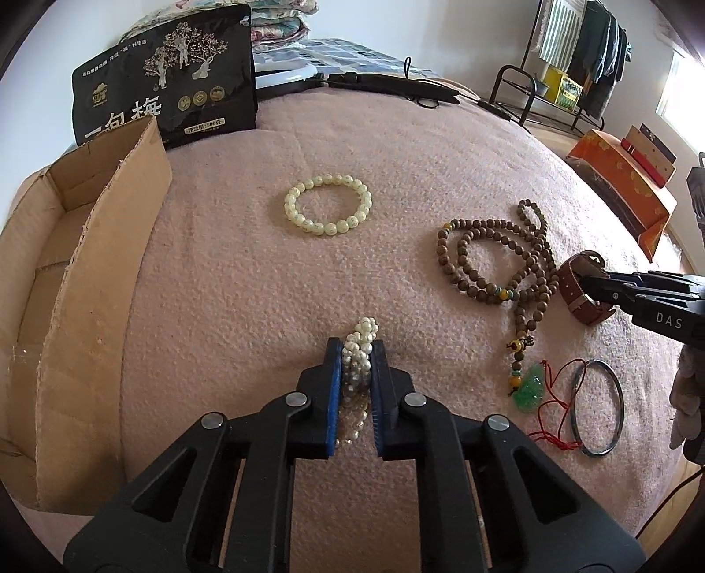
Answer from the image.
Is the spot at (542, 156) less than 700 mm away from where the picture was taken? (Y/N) Y
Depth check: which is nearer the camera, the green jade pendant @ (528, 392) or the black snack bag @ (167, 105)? The green jade pendant
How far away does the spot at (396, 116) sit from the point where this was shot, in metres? Around 0.29 m
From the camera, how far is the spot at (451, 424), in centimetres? Around 6 cm
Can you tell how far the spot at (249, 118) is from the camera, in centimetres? Around 24 cm
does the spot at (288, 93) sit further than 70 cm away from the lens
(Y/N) N
